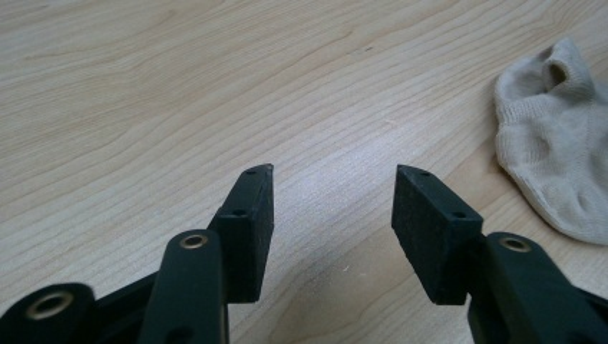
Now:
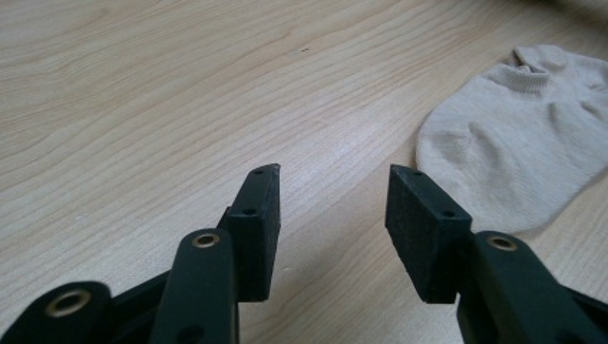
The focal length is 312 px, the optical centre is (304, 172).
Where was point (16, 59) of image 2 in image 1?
[96, 59]
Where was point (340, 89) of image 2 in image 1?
[408, 89]
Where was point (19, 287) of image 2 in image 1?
[106, 276]
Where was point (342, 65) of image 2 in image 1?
[408, 64]
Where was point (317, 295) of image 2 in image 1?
[396, 304]
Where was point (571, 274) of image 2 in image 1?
out of view
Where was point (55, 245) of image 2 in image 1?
[136, 238]
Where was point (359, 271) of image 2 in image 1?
hidden
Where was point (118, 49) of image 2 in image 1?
[186, 49]
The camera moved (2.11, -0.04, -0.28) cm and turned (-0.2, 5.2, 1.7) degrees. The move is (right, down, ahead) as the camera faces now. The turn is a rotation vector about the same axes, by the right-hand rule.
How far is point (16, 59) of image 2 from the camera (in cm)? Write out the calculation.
Match in image 1: (96, 59)
Lens distortion: small
Without the rotation = (96, 59) rotated by (0.2, -5.2, -1.7) degrees = (48, 57)
Parallax in x = 48 - 16 = 32 px
Pixels from centre = 48 - 304 = -256 px
Depth = (focal length * move right - pixels from centre * move ahead) / parallax = (312 * 2.11 - (-256) * (-0.28)) / 32 = (658.32 - 71.68) / 32 = 586.64 / 32 = 18.3 cm
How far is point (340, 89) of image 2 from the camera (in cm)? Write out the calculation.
Match in image 1: (408, 89)
Lens distortion: small
Without the rotation = (408, 89) rotated by (0.2, -5.2, -1.7) degrees = (375, 87)
Parallax in x = 375 - 340 = 35 px
Pixels from centre = 375 - 304 = 71 px
Depth = (focal length * move right - pixels from centre * move ahead) / parallax = (312 * 2.11 - 71 * (-0.28)) / 35 = (658.32 - (-19.88)) / 35 = 678.2 / 35 = 19.4 cm
